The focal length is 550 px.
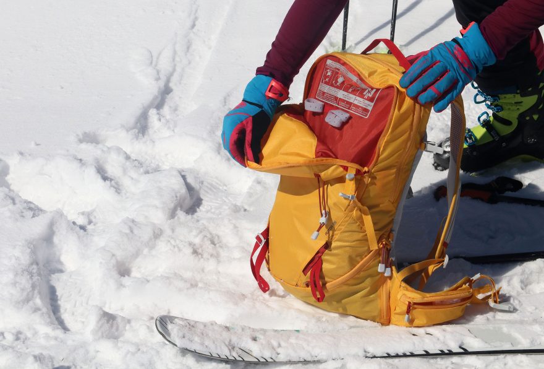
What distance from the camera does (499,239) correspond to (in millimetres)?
2238

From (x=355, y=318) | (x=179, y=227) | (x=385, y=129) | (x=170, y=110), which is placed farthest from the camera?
(x=170, y=110)

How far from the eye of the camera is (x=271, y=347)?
1655mm

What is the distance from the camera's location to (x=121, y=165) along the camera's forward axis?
8.51 ft

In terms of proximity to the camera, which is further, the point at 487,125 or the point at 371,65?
the point at 487,125

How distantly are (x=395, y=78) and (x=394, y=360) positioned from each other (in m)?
0.83

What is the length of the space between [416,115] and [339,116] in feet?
0.74

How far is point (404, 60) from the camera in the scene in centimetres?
167

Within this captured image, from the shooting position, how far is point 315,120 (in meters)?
1.76

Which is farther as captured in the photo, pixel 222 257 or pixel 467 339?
pixel 222 257

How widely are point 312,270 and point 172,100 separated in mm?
1876

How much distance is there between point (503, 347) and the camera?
1.62 m

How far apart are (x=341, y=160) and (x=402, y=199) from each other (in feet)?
0.97

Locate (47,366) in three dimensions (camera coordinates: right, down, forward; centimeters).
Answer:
(-65, 52, 159)

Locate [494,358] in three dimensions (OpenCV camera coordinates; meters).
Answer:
(0.65, 0.51, 1.61)

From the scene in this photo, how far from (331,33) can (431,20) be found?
0.75 metres

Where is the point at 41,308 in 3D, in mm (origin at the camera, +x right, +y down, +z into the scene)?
(-770, 414, 1838)

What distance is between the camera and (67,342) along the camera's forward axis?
170 cm

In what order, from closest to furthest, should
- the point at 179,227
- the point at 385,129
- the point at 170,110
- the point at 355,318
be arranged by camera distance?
1. the point at 385,129
2. the point at 355,318
3. the point at 179,227
4. the point at 170,110

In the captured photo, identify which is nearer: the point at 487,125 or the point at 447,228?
the point at 447,228

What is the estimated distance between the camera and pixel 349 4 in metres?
4.14

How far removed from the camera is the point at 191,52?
372 cm

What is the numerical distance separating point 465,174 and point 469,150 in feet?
0.40
